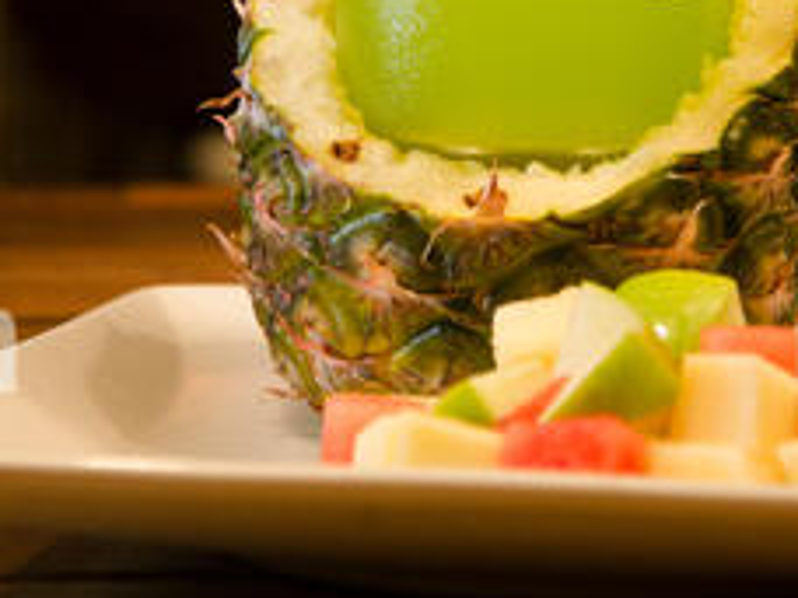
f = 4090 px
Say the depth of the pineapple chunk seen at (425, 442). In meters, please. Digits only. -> 0.756
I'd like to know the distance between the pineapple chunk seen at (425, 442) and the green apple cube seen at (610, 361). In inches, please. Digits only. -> 1.5
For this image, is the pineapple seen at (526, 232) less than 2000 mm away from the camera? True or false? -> True.
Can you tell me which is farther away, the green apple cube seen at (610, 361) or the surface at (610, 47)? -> surface at (610, 47)
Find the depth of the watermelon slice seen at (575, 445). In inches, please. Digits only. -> 29.6
